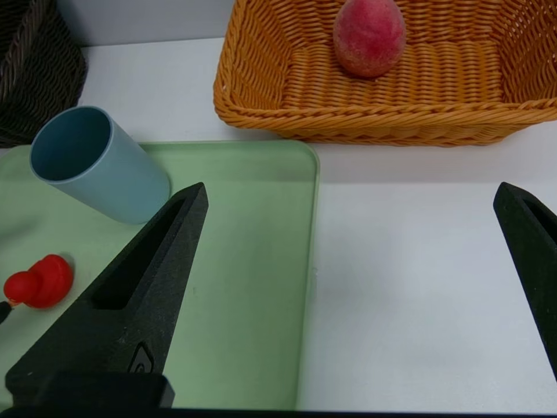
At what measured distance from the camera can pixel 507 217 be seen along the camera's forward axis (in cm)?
10.4

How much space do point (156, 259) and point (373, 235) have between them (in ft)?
0.90

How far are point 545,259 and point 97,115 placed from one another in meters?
0.34

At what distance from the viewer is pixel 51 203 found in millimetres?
435

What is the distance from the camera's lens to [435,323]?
0.959 ft

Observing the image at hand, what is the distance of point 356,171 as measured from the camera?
367 mm

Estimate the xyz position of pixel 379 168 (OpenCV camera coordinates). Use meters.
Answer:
(0.100, -0.040, 0.363)

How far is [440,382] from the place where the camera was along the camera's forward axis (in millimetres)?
274

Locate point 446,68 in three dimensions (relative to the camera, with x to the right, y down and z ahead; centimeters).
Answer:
(17.4, -14.5, 37.3)

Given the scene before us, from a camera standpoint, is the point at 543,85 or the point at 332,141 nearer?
the point at 543,85

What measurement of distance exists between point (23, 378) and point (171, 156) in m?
0.38

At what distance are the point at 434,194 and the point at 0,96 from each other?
41.4 cm

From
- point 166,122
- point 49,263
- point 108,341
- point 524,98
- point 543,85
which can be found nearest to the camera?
point 108,341

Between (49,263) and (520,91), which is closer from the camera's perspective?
(520,91)

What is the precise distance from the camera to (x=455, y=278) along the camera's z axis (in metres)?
0.30

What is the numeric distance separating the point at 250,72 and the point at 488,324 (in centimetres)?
30.7

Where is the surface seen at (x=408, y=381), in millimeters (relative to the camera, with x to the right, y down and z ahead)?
(100, 133, 280)

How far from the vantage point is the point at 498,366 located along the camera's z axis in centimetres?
26.9

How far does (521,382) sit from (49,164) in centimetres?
41.0

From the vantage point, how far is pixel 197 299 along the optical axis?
1.144 feet

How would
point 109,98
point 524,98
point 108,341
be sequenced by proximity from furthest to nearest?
point 109,98, point 524,98, point 108,341

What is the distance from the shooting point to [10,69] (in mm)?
386

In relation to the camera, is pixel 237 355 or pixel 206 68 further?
pixel 206 68
